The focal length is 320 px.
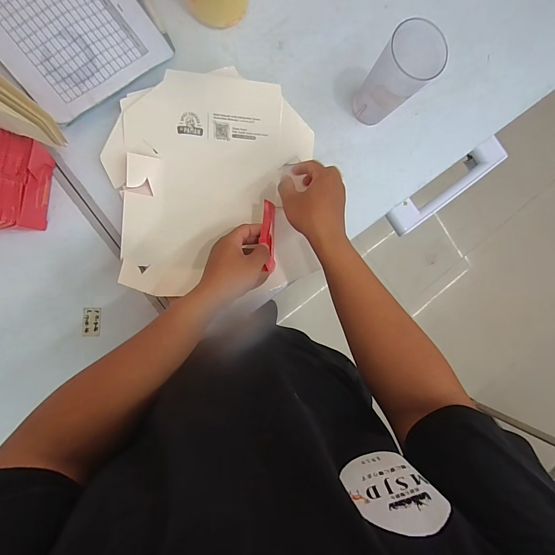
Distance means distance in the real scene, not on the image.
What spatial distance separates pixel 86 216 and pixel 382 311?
0.449m

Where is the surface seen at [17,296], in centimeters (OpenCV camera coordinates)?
(-37.6, 2.8, 46.5)

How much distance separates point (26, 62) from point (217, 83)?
0.265m

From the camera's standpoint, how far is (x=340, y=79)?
1.817 ft

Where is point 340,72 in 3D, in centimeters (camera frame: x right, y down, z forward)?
(10.9, -35.2, 55.2)

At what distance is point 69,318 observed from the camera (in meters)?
0.478

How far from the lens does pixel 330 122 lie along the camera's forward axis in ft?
1.831

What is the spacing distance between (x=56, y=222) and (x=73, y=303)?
124mm

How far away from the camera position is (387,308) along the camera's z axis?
379 millimetres

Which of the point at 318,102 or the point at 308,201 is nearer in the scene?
the point at 308,201

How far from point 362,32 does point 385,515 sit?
673 mm

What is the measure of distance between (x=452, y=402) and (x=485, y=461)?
65 millimetres

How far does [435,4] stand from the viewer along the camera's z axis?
0.597m

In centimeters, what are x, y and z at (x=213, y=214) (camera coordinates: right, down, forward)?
(-10.4, -10.2, 51.9)

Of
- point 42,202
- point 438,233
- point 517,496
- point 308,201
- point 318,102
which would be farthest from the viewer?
point 438,233

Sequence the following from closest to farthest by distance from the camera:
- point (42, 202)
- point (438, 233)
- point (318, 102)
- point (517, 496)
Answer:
point (517, 496) → point (42, 202) → point (318, 102) → point (438, 233)

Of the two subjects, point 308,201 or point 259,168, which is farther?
point 259,168

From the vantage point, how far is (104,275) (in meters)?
0.492

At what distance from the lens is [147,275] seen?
46.8 cm

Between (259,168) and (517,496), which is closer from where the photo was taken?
(517,496)

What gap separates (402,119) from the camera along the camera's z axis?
578 mm

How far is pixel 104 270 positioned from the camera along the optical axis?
1.613ft

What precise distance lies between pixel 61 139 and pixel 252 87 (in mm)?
272
